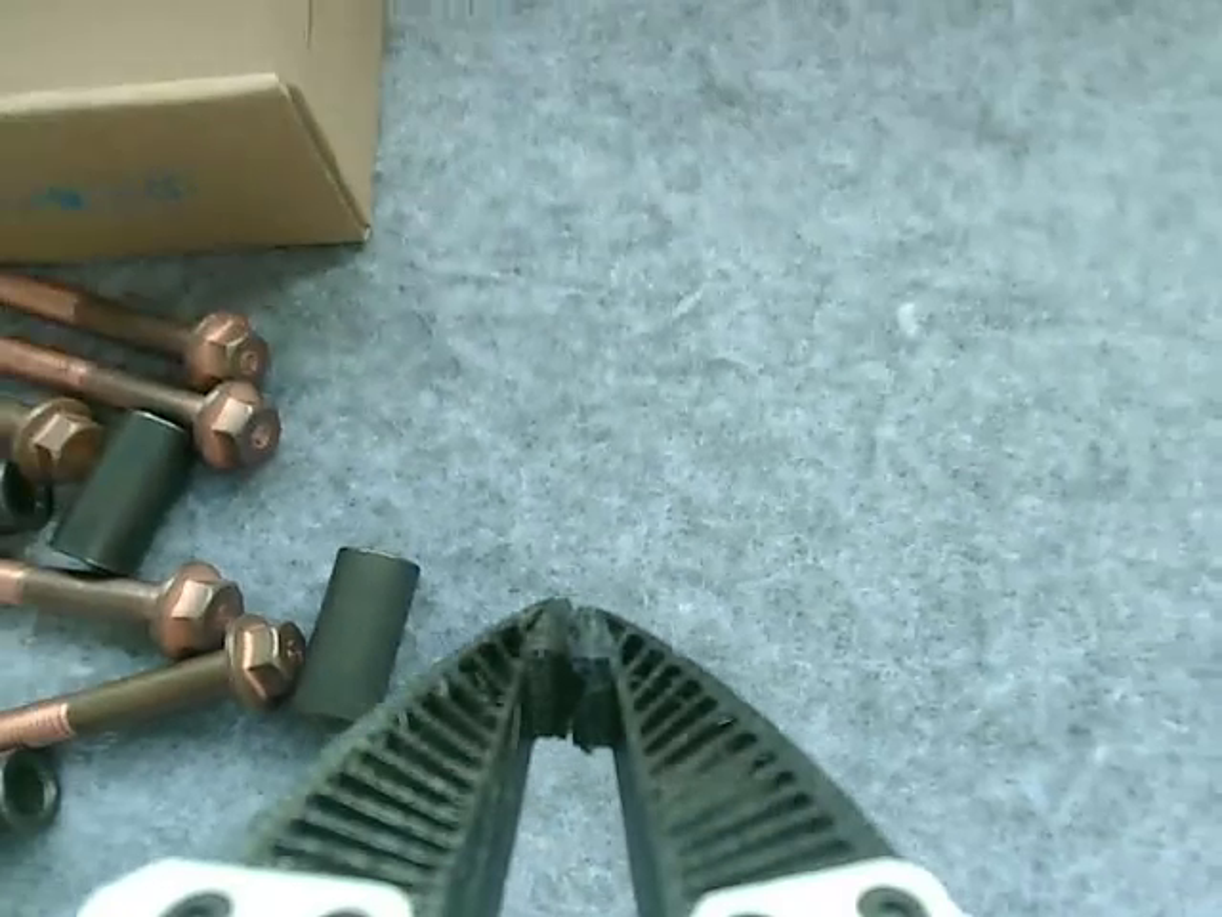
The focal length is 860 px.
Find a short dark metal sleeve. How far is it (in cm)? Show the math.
Pixel: (363, 619)
Edge pixels: (332, 720), (380, 553)
Size in the image = √((380 - 332)² + (720 - 553)²) = 174 px
Physical size ≈ 3.4 cm
Depth = focal length × physical size / size in the image = 860 × 3.4 / 174 = 16.8 cm
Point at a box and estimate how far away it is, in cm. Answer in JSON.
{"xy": [172, 125], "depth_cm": 17.3}
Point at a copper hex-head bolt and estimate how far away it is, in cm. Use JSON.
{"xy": [256, 667], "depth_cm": 17.3}
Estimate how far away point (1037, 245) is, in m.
0.214
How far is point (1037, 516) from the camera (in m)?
0.192
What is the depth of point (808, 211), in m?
0.220
